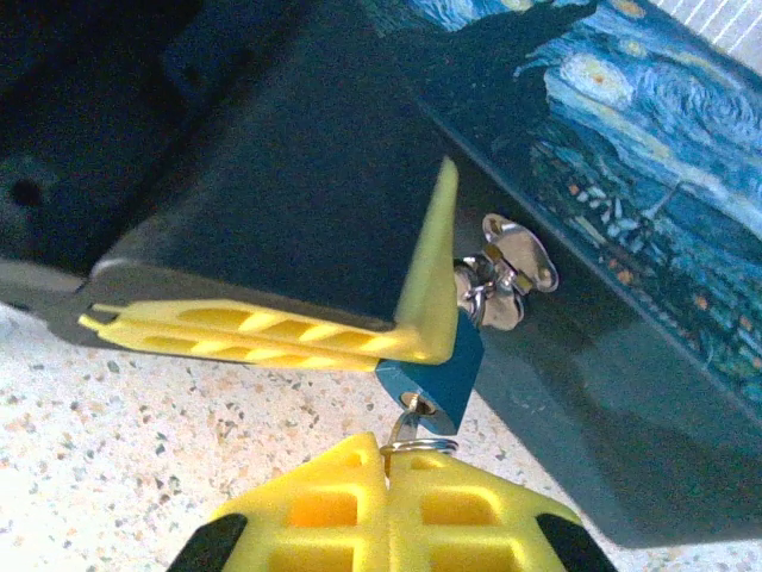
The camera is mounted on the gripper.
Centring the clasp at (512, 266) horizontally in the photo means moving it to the left.
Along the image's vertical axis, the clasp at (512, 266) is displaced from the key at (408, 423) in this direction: up.
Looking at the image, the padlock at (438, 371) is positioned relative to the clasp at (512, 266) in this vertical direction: down.
